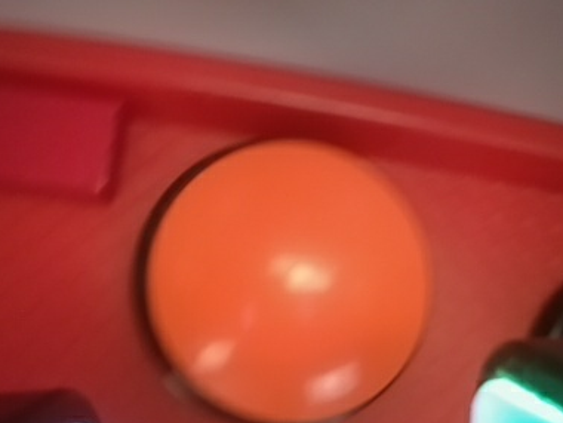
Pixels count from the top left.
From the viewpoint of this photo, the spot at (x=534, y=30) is 171 millimetres away.
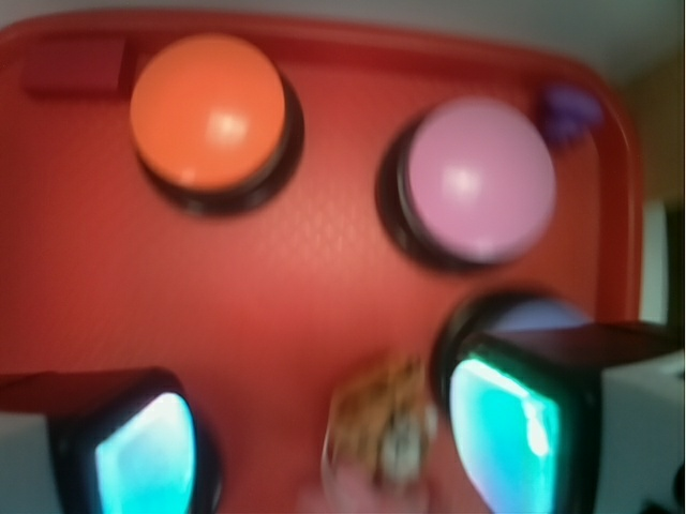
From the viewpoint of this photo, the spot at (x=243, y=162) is 150 millimetres away.
